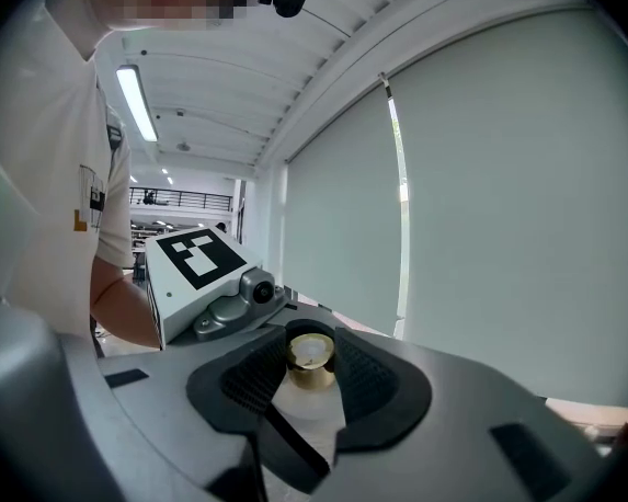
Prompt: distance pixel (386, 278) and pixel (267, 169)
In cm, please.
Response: About 242.9 centimetres apart.

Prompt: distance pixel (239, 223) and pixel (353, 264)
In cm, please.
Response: About 407.0 centimetres apart.

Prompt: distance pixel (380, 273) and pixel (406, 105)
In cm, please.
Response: About 109.2 centimetres apart.

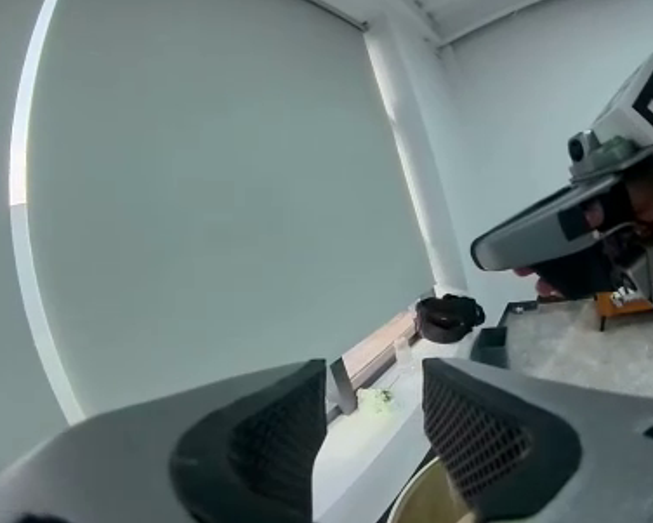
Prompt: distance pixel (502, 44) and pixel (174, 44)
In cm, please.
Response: About 247.0 centimetres apart.

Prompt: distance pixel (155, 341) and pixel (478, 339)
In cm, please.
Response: About 166.3 centimetres apart.

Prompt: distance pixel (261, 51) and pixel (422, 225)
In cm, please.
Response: About 131.2 centimetres apart.

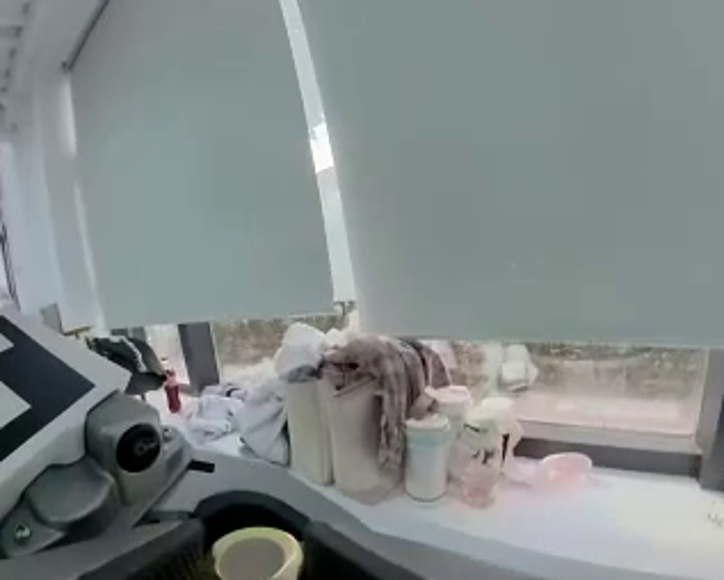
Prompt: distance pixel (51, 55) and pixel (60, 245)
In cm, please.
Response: About 129.5 centimetres apart.

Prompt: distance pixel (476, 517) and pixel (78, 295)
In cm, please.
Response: About 222.5 centimetres apart.

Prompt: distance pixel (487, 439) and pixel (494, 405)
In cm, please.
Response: About 9.8 centimetres apart.

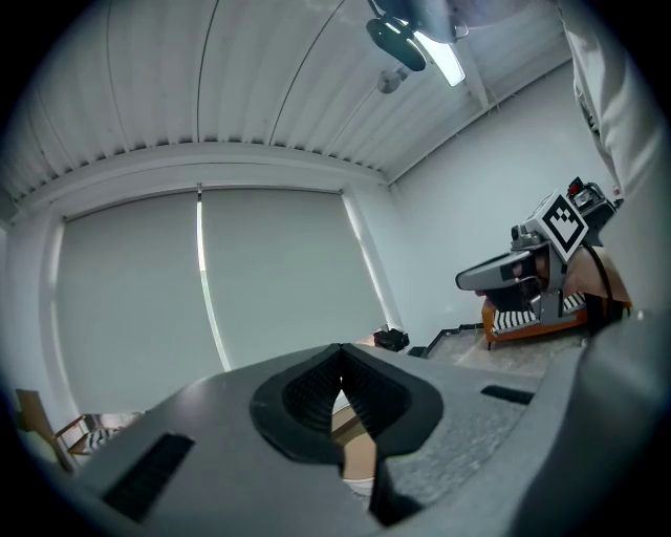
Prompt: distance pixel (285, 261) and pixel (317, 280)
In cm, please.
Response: About 36.4 centimetres apart.

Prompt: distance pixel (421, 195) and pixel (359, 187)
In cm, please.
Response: About 100.0 centimetres apart.

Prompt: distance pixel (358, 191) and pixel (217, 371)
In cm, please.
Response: About 246.4 centimetres apart.

